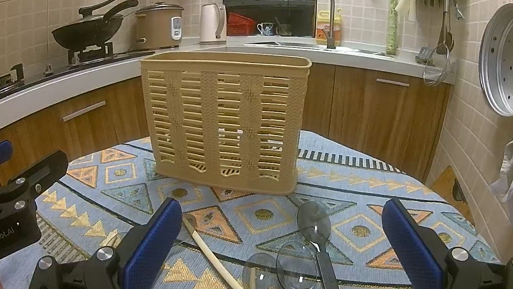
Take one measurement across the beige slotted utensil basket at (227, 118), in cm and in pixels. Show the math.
Real span: about 16.7 cm
Opposite edges: (216, 187), (227, 52)
Span in pixels = sqrt((227 - 216)^2 + (187 - 52)^2) = 135 px
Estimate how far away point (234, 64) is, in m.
0.224
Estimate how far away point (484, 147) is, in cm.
55.7
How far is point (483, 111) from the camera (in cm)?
58.5
